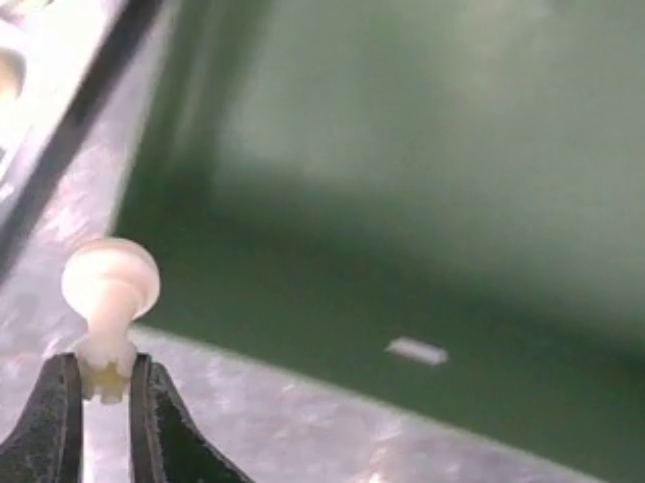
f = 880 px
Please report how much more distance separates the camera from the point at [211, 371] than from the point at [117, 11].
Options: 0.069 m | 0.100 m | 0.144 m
0.069 m
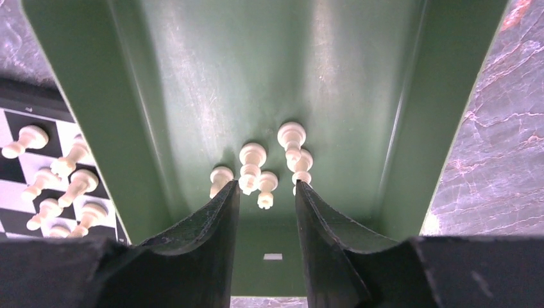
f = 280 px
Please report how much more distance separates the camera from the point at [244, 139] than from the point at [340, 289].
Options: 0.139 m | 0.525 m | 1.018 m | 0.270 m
0.139 m
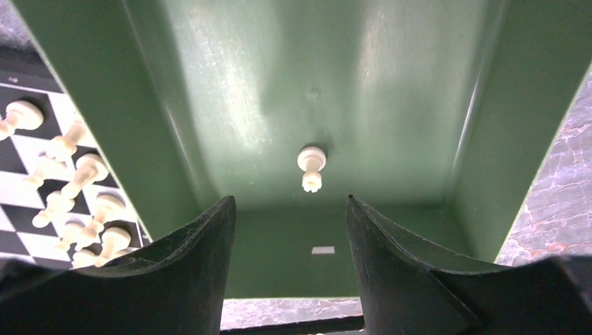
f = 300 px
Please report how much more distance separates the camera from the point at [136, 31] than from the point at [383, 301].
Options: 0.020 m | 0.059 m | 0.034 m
0.059 m
